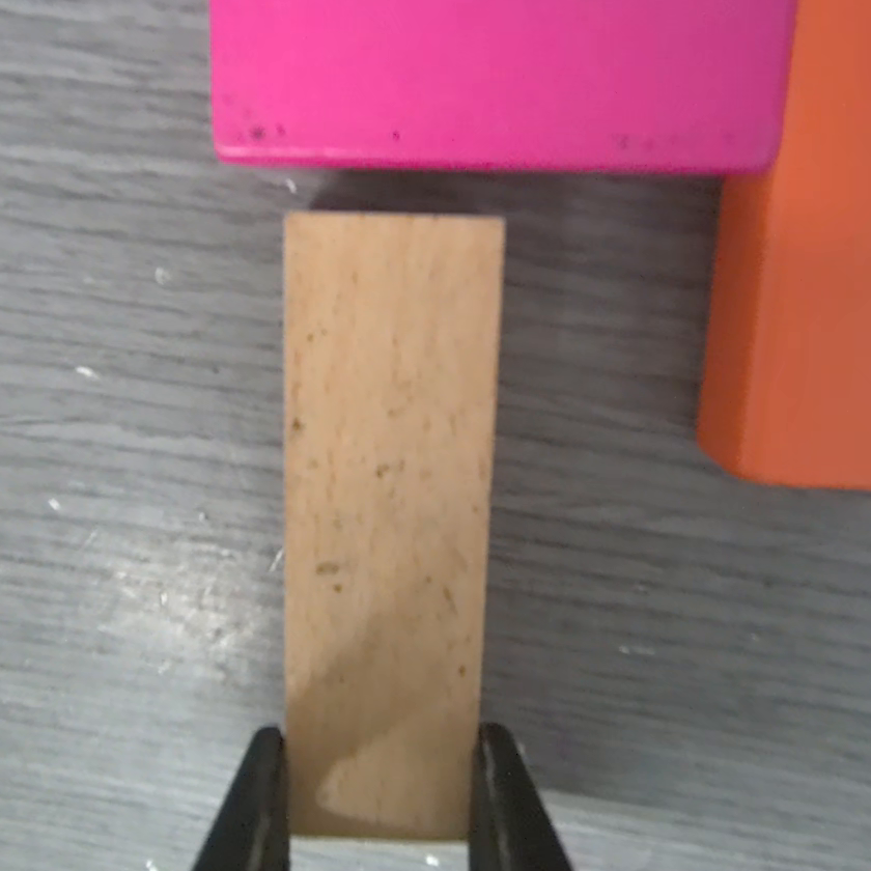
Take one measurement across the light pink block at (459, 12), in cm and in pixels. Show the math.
Physical span ≈ 5.9 cm
Edge pixels: (211, 12), (792, 12)
Apparent span = 792 − 211 = 581 px
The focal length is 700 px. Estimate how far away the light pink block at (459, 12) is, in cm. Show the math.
Depth = focal length × physical span / apparent span = 700 × 5.9 / 581 = 7.1 cm
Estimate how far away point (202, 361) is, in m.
0.10
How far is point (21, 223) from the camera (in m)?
0.09
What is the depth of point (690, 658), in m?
0.10
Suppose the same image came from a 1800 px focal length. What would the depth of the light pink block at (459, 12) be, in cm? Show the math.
Depth = focal length × physical span / apparent span = 1800 × 5.9 / 581 = 18.3 cm
